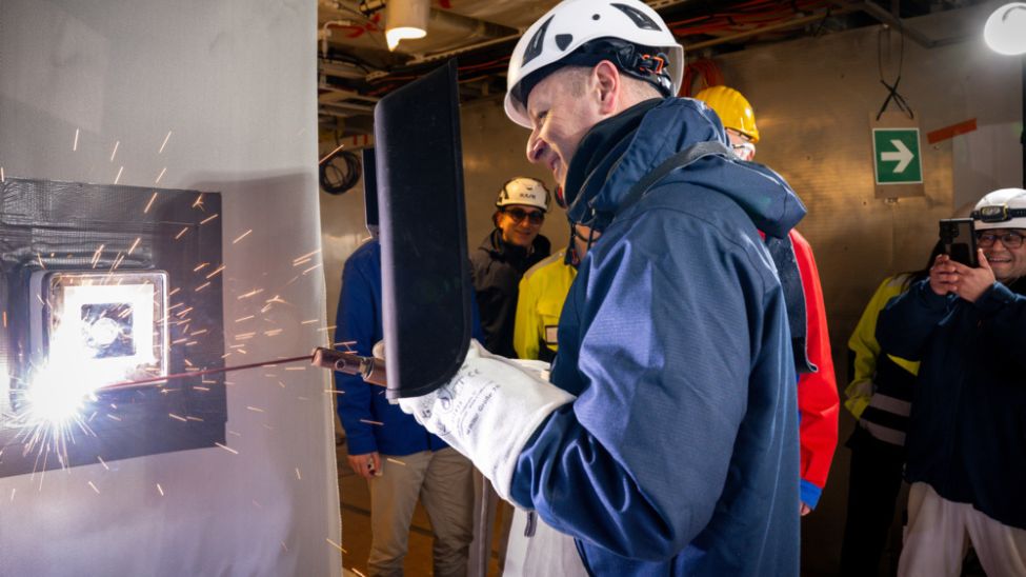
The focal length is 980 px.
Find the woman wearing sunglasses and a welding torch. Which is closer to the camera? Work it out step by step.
Woman wearing sunglasses: at (508, 259), depth ≈ 354.8 cm
Welding torch: at (317, 359), depth ≈ 134.4 cm
Compare the depths: 134.4 < 354.8
Closer: welding torch
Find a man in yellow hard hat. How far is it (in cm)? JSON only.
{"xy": [815, 314], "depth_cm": 221.2}
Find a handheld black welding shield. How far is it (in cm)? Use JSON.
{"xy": [422, 234], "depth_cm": 120.3}
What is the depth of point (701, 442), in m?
1.146
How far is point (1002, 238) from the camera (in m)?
2.841
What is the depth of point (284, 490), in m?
1.623
